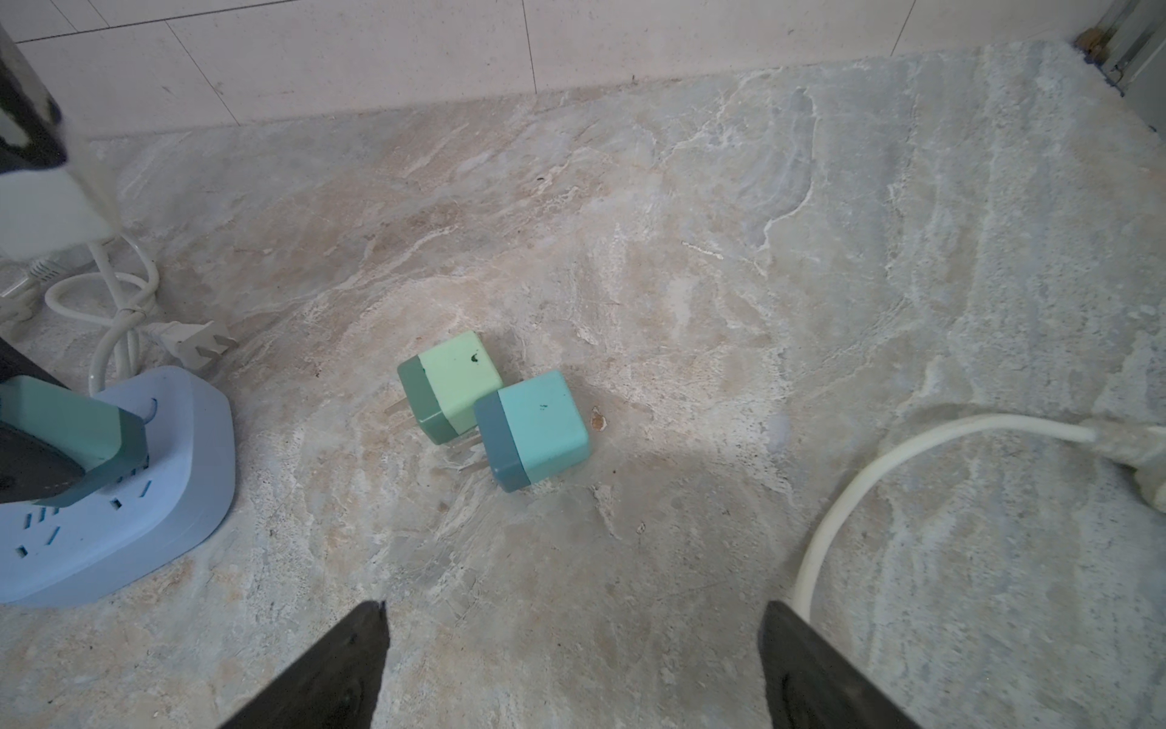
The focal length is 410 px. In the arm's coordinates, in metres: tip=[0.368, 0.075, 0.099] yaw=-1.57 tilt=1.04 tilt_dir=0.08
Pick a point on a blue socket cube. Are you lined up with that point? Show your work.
Blue socket cube: at (158, 506)
Spot straight below the gripper: (587, 645)
Offset right in the picture: about -0.194 m
Offset up in the picture: about 0.054 m
Picture right, in the arm's axes = (cos(yaw), sin(yaw)) = (cos(-1.57), sin(-1.57)) = (0.001, -1.000)
Picture up, in the arm's axes = (-sin(yaw), cos(yaw)) = (1.000, 0.001)
Move = offset right * picture right + offset up * picture up = -0.194 * (0.001, -1.000) + 0.054 * (1.000, 0.001) = (0.054, 0.194) m
Goal = tip + move = (0.368, 0.075) + (0.054, 0.194) = (0.422, 0.269) m
Length of the move = sqrt(0.054^2 + 0.194^2) = 0.201 m
Lined up (within 0.02 m)? 0.201 >= 0.02, so no
